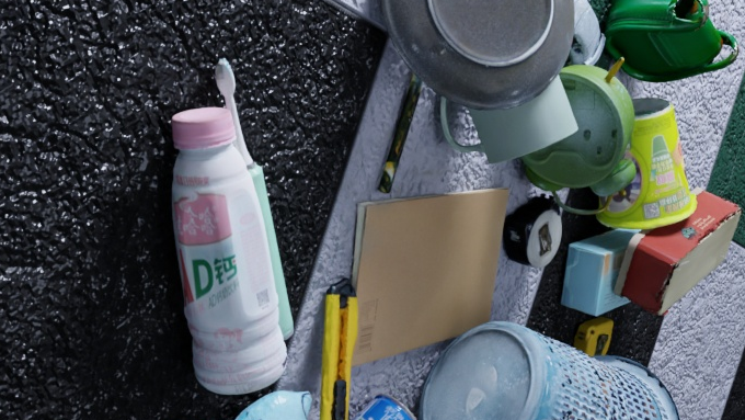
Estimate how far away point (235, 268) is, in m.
0.667
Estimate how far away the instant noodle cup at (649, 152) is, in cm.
111.1
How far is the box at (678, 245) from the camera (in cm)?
114.4
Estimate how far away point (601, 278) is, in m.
1.160
